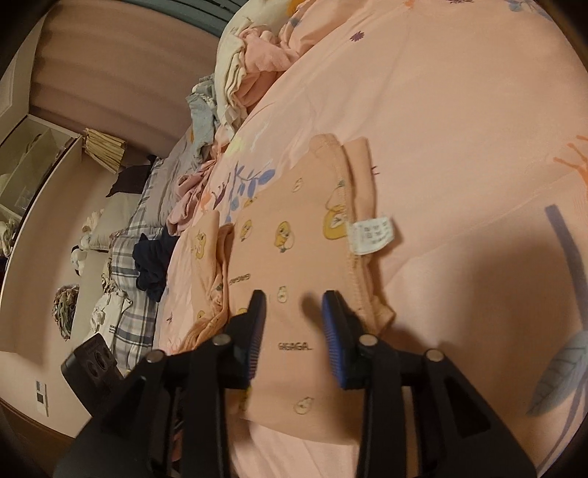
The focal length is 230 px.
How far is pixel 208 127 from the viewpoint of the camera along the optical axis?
58.3 cm

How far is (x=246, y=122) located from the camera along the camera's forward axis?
439 mm

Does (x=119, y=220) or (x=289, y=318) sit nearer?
(x=289, y=318)

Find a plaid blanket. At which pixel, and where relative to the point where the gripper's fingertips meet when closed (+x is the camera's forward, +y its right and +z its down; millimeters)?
(141, 317), offset (569, -608, 267)

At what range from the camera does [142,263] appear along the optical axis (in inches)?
24.90

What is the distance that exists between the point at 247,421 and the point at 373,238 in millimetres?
184

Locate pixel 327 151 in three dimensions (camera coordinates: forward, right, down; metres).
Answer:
(0.175, 0.026, -0.074)

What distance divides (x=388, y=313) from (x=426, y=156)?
3.83 inches

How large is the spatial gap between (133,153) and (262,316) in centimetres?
195.1

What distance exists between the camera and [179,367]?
6.5 cm

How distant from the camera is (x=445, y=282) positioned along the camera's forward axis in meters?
0.089

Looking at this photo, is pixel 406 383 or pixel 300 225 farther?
pixel 300 225

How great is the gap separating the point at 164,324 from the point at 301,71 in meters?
0.739

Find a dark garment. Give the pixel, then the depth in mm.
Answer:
(152, 261), 646 mm

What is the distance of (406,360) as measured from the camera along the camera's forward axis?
0.224 ft

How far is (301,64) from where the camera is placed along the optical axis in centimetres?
33.6

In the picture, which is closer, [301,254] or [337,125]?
[301,254]

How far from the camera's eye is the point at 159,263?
663 millimetres

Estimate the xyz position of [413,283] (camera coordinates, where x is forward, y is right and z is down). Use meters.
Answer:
(0.103, 0.060, 0.022)
